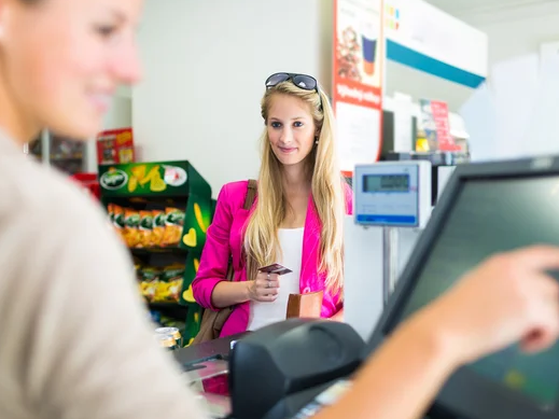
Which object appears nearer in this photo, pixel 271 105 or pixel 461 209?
pixel 461 209

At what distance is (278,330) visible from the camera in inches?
41.1

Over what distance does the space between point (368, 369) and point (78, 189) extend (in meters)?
0.33

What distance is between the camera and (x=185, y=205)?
4.90m

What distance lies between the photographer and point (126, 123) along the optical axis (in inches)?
246

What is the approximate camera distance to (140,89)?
204 inches

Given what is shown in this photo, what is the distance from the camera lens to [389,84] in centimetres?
837

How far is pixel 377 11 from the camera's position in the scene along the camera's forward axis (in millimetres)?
4717

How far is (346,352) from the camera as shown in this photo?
1.10 m

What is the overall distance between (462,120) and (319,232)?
56.8 inches

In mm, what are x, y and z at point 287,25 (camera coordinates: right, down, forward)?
(54, -1318, 4374)

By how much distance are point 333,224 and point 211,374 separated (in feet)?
4.01

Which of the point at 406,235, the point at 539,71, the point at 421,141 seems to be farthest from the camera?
the point at 421,141

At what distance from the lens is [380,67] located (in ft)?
15.8

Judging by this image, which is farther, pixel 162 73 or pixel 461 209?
pixel 162 73

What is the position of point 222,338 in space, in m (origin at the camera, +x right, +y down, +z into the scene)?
(-0.17, 0.39, 1.85)

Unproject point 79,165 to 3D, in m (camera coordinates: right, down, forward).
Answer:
(-2.07, -0.46, 6.27)

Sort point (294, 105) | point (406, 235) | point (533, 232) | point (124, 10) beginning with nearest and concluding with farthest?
point (124, 10) < point (533, 232) < point (406, 235) < point (294, 105)

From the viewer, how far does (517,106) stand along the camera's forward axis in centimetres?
102

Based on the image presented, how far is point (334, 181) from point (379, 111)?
235 centimetres

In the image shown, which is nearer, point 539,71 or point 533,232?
point 533,232

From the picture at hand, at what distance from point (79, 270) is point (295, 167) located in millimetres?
2257

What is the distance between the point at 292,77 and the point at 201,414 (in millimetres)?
2282
